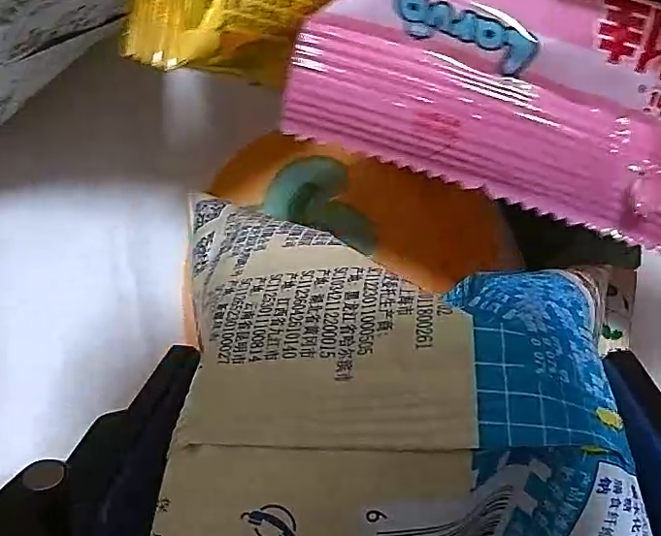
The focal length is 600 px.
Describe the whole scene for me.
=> Several shiny packets lie on a pale surface, including a pink one and a yellow-gold one. A cream and blue printed packet is in front, between two dark gripper jaws. Behind it is something orange with a green curved shape on it.
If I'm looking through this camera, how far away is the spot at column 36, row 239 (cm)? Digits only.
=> 13.0
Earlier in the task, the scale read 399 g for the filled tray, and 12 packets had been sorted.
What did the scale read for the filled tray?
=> 399 g
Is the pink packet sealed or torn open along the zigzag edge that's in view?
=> The zigzag edge in view looks sealed.
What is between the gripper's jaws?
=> A cream and blue packet with printed writing on it is between the jaws.
